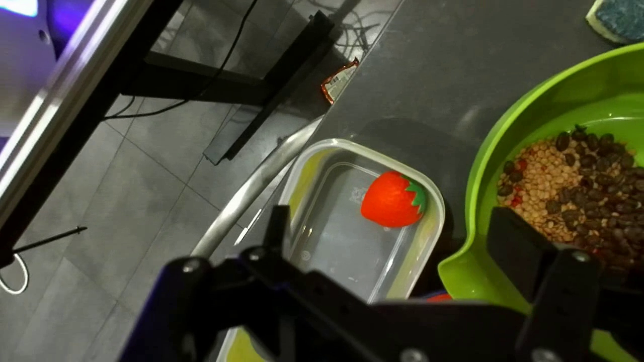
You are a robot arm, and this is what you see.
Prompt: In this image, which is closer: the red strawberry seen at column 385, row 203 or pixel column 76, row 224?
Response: The red strawberry seen at column 385, row 203.

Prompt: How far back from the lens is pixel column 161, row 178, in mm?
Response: 1378 millimeters.

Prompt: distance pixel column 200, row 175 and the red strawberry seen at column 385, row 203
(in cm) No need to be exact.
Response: 117 centimeters.

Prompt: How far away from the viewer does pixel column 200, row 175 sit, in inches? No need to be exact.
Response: 53 inches.

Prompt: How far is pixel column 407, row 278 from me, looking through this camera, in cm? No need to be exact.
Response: 29 centimeters.

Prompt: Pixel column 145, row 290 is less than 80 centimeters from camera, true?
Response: No.

